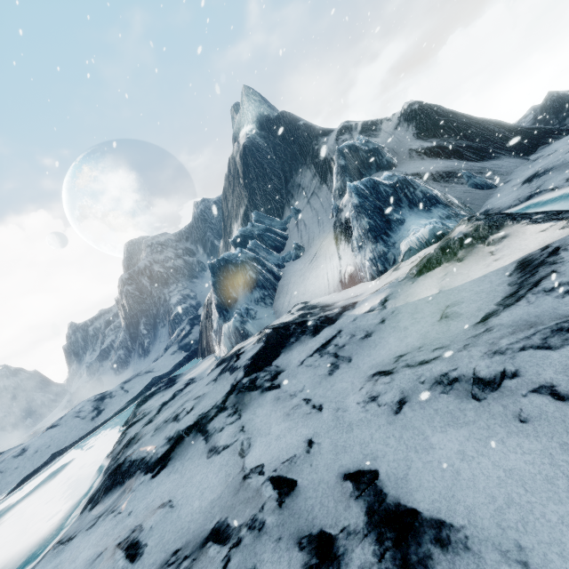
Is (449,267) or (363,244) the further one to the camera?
(363,244)

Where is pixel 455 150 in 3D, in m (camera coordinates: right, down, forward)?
(14.08, -11.01, 23.41)

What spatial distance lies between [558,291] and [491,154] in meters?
23.2

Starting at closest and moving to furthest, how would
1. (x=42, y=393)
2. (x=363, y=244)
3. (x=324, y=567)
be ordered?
(x=324, y=567) < (x=363, y=244) < (x=42, y=393)

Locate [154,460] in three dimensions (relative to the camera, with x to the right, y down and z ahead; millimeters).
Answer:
(-4181, 5637, 9133)

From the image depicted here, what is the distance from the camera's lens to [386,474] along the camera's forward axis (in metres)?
4.10

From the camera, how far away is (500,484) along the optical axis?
3.21 metres

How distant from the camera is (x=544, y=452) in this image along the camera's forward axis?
3.23 m

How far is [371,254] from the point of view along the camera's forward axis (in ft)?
55.3

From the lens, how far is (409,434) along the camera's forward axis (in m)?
4.56

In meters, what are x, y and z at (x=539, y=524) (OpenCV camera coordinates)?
(2.42, 2.28, 2.70)

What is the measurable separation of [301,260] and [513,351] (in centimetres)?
2157

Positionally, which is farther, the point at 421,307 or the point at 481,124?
the point at 481,124

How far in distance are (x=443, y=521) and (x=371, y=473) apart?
3.88 ft

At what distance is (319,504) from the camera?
410 cm

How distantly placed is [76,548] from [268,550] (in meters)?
7.03

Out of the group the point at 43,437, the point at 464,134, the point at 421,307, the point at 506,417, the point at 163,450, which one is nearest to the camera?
the point at 506,417

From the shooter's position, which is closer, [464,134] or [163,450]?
[163,450]

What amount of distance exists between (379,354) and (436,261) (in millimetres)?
5039

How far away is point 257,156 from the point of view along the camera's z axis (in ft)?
140

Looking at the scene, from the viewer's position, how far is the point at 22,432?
214ft

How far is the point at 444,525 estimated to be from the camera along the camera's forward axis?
3100mm

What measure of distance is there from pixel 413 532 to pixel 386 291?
9.04 m
